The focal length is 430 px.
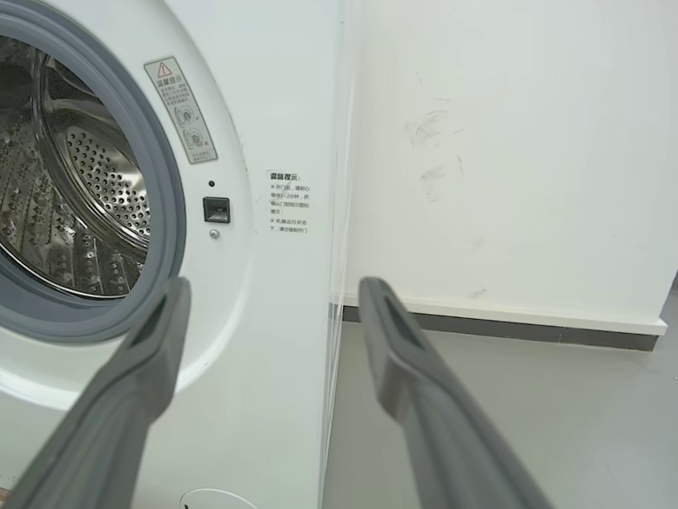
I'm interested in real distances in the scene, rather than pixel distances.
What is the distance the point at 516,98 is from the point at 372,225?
1.150 ft

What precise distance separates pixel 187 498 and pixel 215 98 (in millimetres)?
461

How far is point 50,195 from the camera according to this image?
28.07 inches

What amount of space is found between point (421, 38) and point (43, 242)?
0.750 m

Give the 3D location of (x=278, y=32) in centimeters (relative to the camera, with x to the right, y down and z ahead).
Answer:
(-3.9, -14.2, 27.5)

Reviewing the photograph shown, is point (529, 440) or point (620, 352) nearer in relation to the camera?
point (529, 440)

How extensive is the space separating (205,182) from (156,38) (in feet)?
0.359

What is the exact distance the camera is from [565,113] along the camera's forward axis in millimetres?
847

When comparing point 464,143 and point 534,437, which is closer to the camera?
point 534,437

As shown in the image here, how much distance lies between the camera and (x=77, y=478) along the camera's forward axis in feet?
0.183

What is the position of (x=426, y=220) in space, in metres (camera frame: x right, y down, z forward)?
(0.179, -0.072, 0.942)

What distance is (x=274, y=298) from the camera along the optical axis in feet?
1.175

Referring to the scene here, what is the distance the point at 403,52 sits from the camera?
81.4 centimetres

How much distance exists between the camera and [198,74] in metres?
0.302

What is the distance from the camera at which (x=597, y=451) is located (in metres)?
0.767

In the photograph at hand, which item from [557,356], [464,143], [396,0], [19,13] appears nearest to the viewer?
[19,13]

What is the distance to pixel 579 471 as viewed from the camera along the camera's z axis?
2.384 feet

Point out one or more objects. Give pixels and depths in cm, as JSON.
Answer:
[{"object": "white wall", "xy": [514, 132], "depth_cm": 86.4}]
